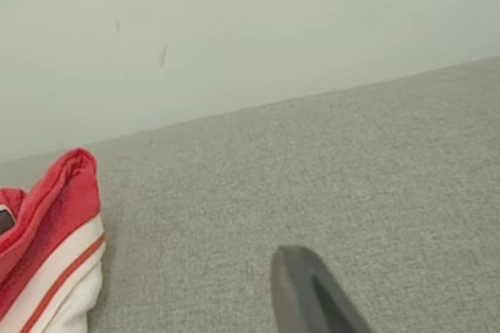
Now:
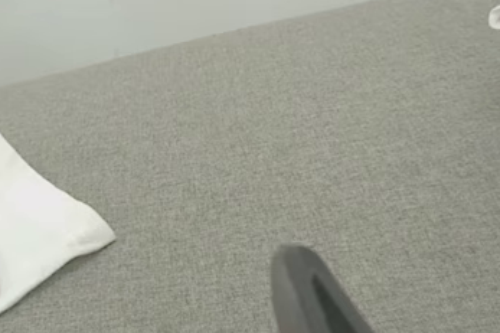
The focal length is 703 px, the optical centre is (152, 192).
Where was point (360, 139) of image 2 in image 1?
[416, 224]
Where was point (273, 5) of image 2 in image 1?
[321, 72]
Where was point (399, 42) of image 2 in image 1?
[452, 122]
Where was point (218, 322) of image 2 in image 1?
out of view
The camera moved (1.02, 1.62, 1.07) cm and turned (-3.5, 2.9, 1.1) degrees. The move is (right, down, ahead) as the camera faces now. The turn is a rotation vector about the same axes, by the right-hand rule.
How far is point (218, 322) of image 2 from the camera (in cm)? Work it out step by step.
Match in image 1: out of view, so can't triangulate
Depth by eye ≈ 23.6 cm
